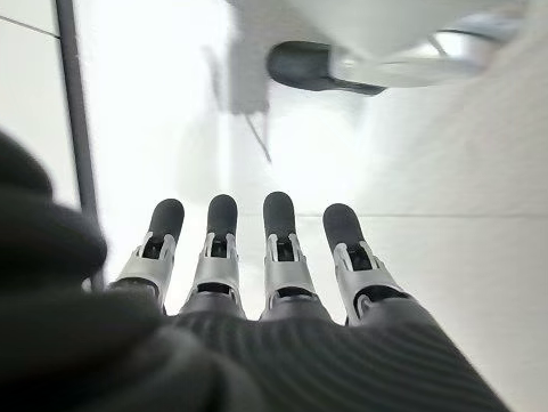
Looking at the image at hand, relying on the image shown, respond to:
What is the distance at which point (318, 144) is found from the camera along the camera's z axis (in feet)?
1.804

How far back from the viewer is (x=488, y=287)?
0.574m

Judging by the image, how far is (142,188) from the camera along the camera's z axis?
0.574 m

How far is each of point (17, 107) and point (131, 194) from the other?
244 millimetres

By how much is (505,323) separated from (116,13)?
78.1 centimetres

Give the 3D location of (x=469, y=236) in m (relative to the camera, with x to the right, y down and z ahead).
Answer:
(0.287, 0.046, 0.562)

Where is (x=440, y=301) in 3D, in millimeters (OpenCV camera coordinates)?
(257, 152, 585)

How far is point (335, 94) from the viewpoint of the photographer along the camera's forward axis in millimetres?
534

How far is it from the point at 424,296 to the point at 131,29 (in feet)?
2.085

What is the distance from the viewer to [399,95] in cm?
52.9

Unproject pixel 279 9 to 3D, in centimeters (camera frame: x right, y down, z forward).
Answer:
(0.7, -28.9, 51.4)

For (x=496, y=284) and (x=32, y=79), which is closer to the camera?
(x=32, y=79)

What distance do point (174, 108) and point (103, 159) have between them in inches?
5.80

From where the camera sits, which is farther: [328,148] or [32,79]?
[328,148]

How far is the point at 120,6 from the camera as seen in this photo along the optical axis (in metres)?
0.515

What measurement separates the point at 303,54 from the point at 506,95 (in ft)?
0.926

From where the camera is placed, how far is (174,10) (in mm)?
518

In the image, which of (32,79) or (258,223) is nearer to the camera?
(32,79)

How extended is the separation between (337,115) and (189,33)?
264mm

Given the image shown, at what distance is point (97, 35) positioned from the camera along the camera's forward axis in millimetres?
514

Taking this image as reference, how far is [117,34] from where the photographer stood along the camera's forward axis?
20.64 inches
